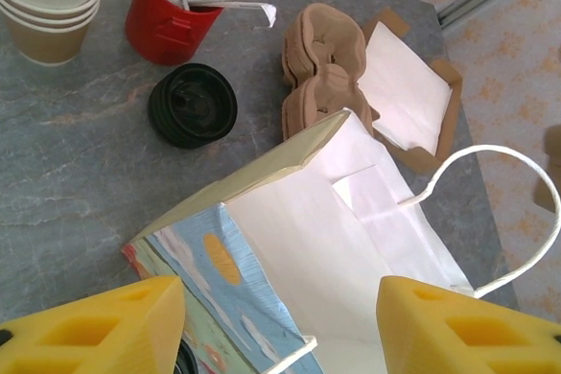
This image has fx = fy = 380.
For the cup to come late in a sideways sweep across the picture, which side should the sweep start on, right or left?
Right.

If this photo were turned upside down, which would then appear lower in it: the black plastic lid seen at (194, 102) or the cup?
The cup.

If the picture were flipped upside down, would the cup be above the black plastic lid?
No.

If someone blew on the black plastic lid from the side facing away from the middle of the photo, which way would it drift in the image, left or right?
Right.

